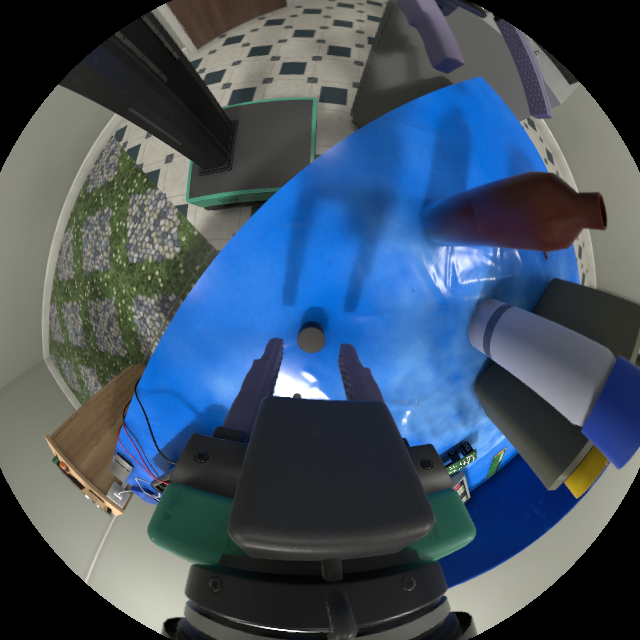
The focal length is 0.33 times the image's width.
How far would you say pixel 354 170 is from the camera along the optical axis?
15.6 cm

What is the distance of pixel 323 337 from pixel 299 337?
21mm

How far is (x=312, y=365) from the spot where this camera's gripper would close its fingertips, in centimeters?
4.9

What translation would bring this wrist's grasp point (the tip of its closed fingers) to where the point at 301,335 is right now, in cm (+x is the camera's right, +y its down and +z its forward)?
(-0.9, -1.1, 1.6)

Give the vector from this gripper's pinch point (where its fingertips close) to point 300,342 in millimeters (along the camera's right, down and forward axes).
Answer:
(-10, -4, 18)

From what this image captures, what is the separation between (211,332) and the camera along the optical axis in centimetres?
19.6

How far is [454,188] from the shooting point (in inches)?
6.31

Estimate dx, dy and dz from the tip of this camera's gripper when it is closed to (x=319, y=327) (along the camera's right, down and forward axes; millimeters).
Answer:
(6, -18, 21)

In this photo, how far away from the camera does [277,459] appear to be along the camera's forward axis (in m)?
0.03

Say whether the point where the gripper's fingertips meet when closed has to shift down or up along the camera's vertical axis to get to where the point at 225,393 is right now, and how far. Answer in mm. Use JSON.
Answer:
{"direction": "down", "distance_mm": 61}

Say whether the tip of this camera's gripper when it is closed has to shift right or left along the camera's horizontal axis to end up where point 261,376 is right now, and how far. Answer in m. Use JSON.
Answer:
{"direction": "left", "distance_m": 0.024}

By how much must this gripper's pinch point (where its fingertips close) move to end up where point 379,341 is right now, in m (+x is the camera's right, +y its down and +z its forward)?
(0.067, -0.003, 0.040)

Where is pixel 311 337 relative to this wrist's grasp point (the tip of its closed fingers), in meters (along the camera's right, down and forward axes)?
(0.000, -0.009, 0.017)

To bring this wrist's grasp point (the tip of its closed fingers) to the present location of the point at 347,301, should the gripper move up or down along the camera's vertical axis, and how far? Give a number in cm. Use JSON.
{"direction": "up", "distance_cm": 4.1}

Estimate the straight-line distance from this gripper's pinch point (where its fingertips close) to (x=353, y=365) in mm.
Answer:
46

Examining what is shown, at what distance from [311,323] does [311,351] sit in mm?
25

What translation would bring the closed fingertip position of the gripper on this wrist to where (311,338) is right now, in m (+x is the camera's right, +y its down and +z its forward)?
(0.000, -0.008, 0.018)

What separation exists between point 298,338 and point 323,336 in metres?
0.02

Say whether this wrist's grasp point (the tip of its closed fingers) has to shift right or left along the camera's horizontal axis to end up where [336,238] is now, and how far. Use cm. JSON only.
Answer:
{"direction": "right", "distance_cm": 2.1}

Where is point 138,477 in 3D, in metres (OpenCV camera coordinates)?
(-0.507, 0.440, 0.316)
